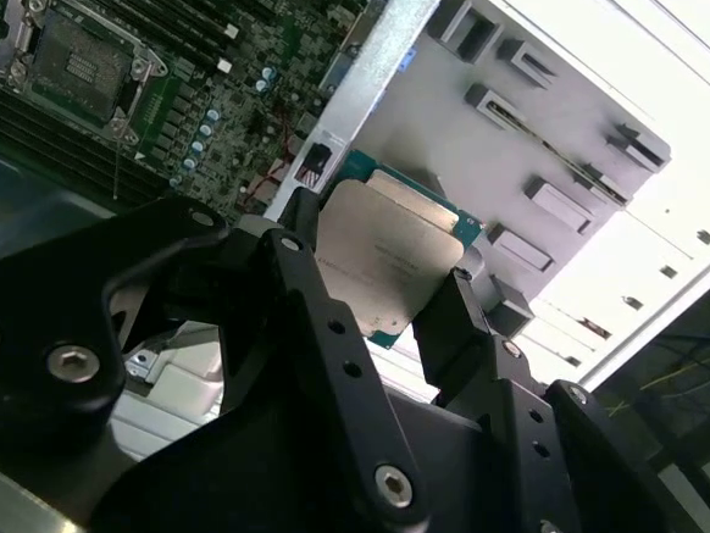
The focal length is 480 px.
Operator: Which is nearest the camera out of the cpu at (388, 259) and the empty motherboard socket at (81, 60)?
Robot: The cpu is in front.
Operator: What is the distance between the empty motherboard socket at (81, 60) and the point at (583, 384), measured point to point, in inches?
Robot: Roughly 20.7 in in a straight line.
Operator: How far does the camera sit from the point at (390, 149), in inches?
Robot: Roughly 14.7 in from the viewpoint.
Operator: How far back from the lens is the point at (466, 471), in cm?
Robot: The depth is 7.9 cm.
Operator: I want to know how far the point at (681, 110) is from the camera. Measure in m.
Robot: 0.371 m, roughly.
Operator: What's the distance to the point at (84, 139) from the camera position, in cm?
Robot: I'd estimate 35.0 cm.
